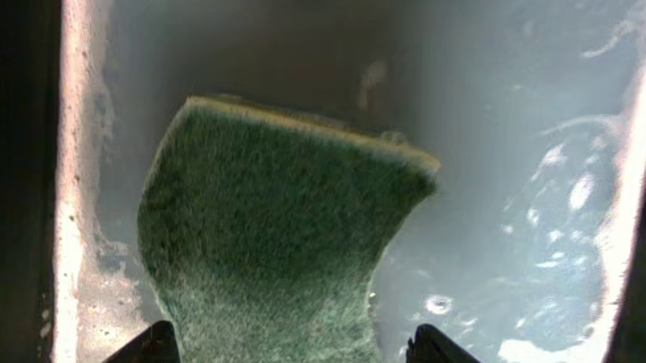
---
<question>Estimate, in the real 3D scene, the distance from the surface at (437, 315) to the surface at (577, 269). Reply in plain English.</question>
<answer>roughly 1.9 in</answer>
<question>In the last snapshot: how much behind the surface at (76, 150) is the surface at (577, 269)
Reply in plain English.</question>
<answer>That's about 1.0 in.</answer>
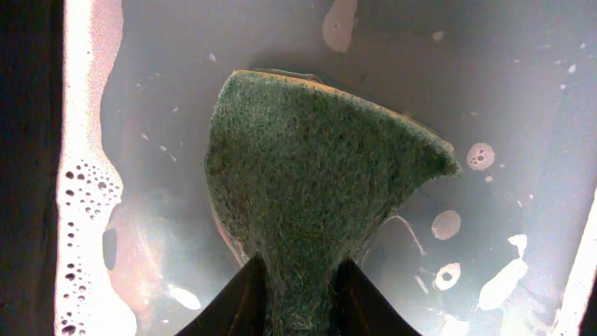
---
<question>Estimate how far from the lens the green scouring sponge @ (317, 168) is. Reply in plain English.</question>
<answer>The green scouring sponge @ (317, 168) sits about 3.1 in away.</answer>
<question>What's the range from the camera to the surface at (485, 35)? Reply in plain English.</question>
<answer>3.5 in, roughly.</answer>
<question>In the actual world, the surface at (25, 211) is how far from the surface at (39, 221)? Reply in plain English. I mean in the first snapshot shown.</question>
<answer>I get 0.3 in.</answer>
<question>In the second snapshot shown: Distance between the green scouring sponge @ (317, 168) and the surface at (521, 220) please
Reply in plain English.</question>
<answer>My estimate is 2.8 in.</answer>
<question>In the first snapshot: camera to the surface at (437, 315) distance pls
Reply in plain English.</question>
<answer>That's 5.5 in.</answer>
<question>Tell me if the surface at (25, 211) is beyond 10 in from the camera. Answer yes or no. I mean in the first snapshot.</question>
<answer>no</answer>
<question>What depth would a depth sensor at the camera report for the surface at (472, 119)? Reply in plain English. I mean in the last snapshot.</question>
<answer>It's roughly 3.6 in from the lens.</answer>
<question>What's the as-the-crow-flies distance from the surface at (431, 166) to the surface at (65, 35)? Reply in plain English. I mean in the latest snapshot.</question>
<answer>The distance is about 4.5 in.</answer>
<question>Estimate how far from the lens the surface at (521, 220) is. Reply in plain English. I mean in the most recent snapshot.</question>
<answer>Around 3.8 in.</answer>
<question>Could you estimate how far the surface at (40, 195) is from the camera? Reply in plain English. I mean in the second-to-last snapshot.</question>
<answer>It's roughly 4.4 in from the lens.</answer>
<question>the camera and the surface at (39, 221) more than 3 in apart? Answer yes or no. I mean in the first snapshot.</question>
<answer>yes</answer>
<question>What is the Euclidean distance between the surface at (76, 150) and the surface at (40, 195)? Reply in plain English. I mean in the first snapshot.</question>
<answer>I'd say 0.6 in.</answer>
